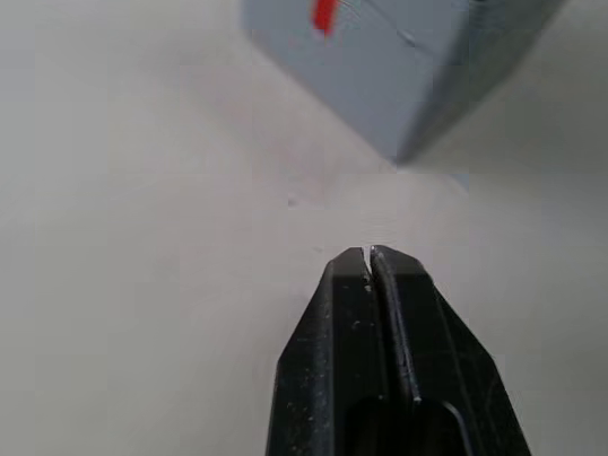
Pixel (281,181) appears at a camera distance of 0.133 m.
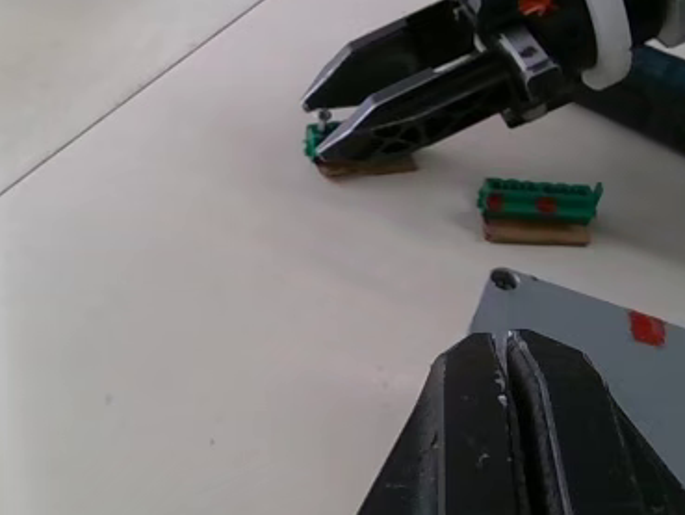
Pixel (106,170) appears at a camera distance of 0.300 m.
